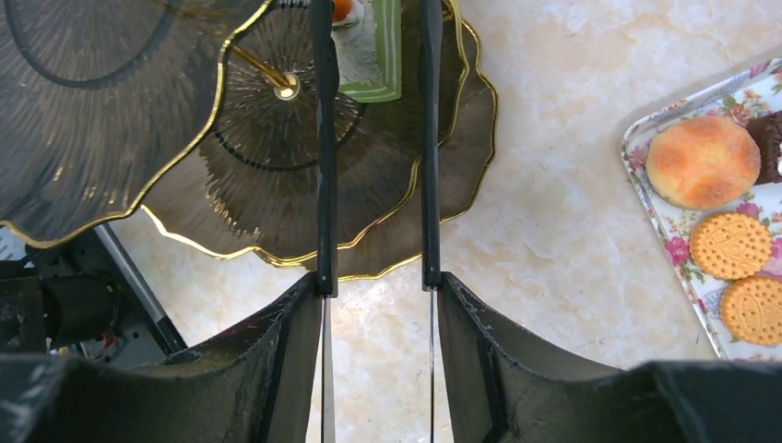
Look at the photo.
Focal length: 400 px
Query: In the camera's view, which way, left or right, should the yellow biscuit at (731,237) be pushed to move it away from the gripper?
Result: right
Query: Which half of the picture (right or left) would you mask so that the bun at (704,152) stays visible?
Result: left
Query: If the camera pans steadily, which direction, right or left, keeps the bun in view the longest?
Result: right
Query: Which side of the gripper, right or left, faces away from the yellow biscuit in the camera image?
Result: left
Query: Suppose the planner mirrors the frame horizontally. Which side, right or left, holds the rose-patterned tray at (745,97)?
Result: left
